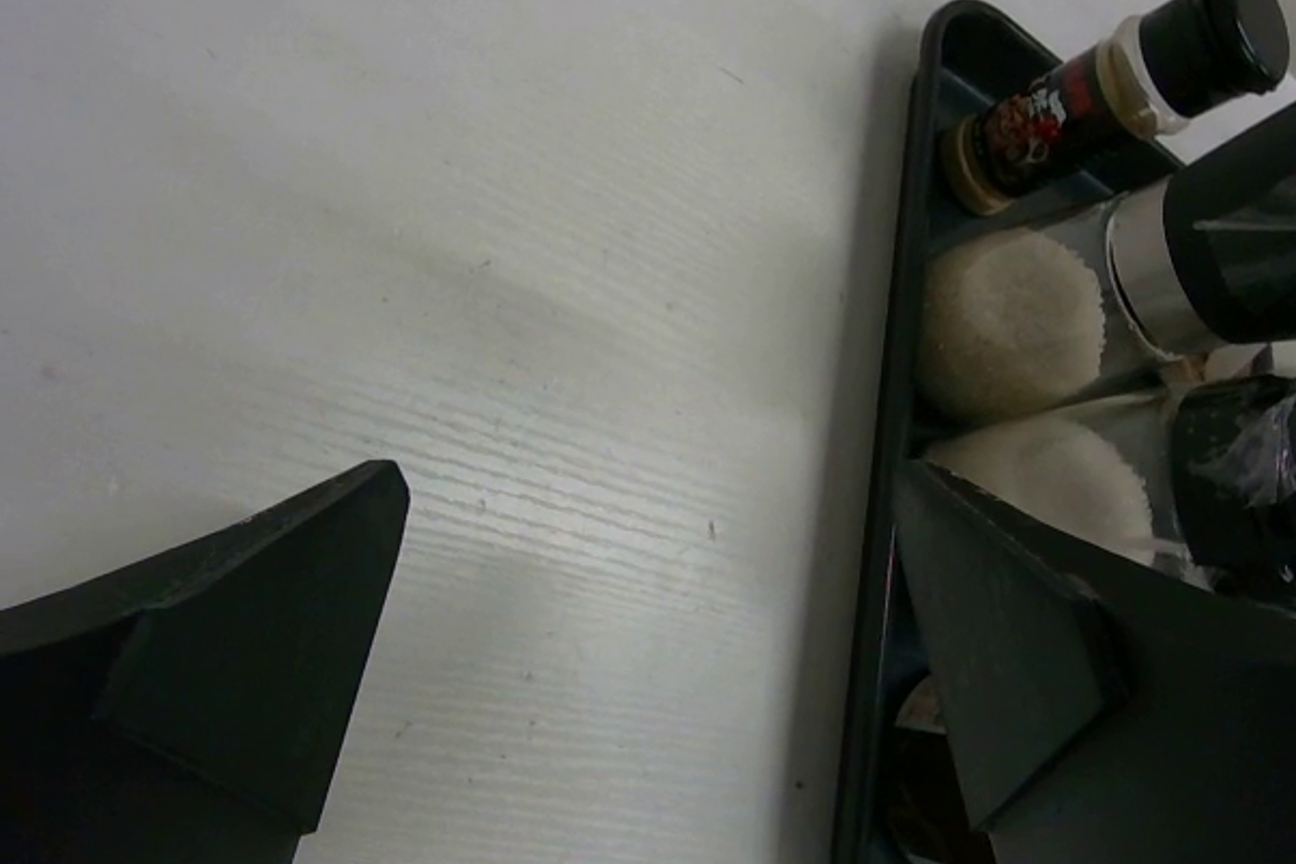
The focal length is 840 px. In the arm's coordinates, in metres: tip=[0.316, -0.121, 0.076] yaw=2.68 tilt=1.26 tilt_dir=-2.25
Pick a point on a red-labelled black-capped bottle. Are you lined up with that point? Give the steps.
Red-labelled black-capped bottle: pixel (1118, 76)
Spot straight below the gripper: (504, 526)
Offset right in the image ≈ 0.165 m
Offset up in the image ≈ 0.145 m
Image right, in the arm's axes = (cos(yaw), sin(yaw)) = (cos(2.68), sin(2.68)) = (-0.895, 0.445)
Image up, in the arm's axes = (-sin(yaw), cos(yaw)) = (-0.445, -0.895)
Move = offset right · image right + offset up · image up = 0.165 · (-0.895, 0.445) + 0.145 · (-0.445, -0.895) = (-0.212, -0.056) m
Goal = tip + move = (0.316, -0.121) + (-0.212, -0.056) = (0.104, -0.177) m
Distance to move = √((-0.212)² + (-0.056)²) = 0.219 m
Lined up (within 0.02 m)? 0.219 ≥ 0.02, so no
